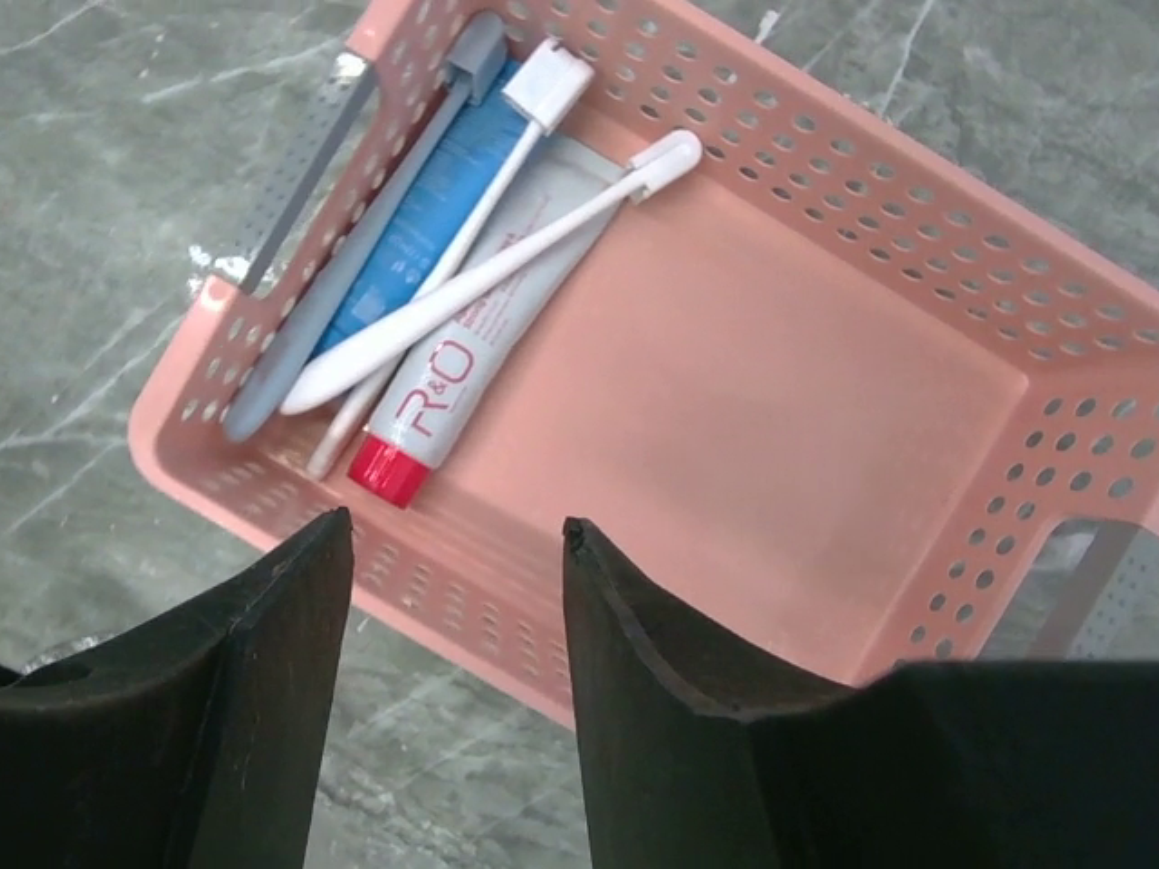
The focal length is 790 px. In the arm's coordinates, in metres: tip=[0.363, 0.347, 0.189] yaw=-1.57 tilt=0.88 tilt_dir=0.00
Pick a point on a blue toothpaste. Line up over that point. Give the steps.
Blue toothpaste: at (488, 127)
Going straight down, the gripper lands at: (473, 481)
Offset right in the image ≈ 0.006 m
Offset up in the image ≈ 0.136 m
Image right, in the arm's axes = (cos(yaw), sin(yaw)) = (cos(-1.57), sin(-1.57)) = (0.001, -1.000)
Image up, in the arm's axes = (-sin(yaw), cos(yaw)) = (1.000, 0.001)
Move = offset right × image right + offset up × image up = 0.006 × (0.001, -1.000) + 0.136 × (1.000, 0.001) = (0.136, -0.006) m
New position = tip + move = (0.363, 0.347) + (0.136, -0.006) = (0.499, 0.341) m
Length of the move = √(0.136² + (-0.006)²) = 0.136 m
Lined up to begin with (within 0.02 m)? 0.136 ≥ 0.02, so no
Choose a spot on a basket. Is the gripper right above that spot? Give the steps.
Basket: at (839, 381)
Going straight down, the gripper lands at: (473, 481)
Offset right in the image ≈ 0.150 m
Offset up in the image ≈ 0.041 m
Image right, in the arm's axes = (cos(yaw), sin(yaw)) = (cos(-1.57), sin(-1.57)) = (0.001, -1.000)
Image up, in the arm's axes = (-sin(yaw), cos(yaw)) = (1.000, 0.001)
Move = offset right × image right + offset up × image up = 0.150 × (0.001, -1.000) + 0.041 × (1.000, 0.001) = (0.041, -0.150) m
New position = tip + move = (0.363, 0.347) + (0.041, -0.150) = (0.404, 0.197) m
Length of the move = √(0.041² + (-0.150)²) = 0.156 m
Lined up (within 0.02 m)? 0.156 ≥ 0.02, so no
